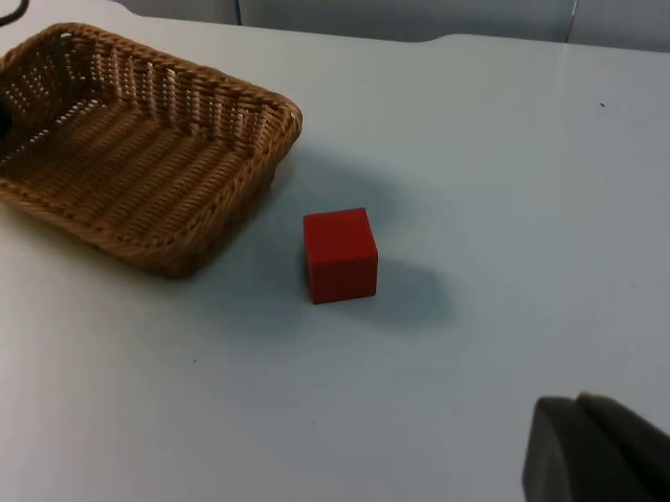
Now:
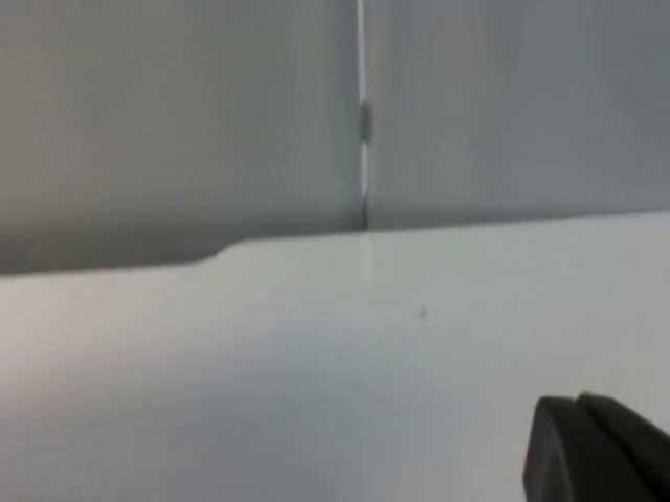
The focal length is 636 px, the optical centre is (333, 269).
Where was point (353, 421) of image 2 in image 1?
[531, 159]
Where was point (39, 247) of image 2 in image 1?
[290, 16]
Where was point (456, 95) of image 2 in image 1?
out of view
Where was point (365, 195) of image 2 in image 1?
[573, 15]
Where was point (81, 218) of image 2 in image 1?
out of view
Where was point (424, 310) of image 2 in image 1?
[607, 104]
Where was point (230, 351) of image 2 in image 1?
[438, 102]
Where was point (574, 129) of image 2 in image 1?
out of view
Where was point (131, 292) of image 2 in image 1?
[364, 52]
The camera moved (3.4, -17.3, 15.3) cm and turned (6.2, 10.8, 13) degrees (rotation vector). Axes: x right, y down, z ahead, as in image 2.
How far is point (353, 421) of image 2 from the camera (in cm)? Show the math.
Same point in image 1: (531, 159)
Lens distortion: small
Corrected for the turn = (531, 159) rotated by (-6.2, -10.8, -13) degrees = (384, 205)
Shift in y = 205 - 421 = -216 px
Pixels from centre = 205 - 269 = -64 px
Depth = (focal length × move down - pixels from centre × move ahead) / shift = (636 × (-17.3) - (-64) × 15.3) / (-216) = (-11002.8 - (-979.2)) / (-216) = -10023.6 / (-216) = 46.4 cm
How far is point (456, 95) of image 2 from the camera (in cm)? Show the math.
Same point in image 1: out of view, so can't triangulate
Depth by eye ≈ 57.6 cm
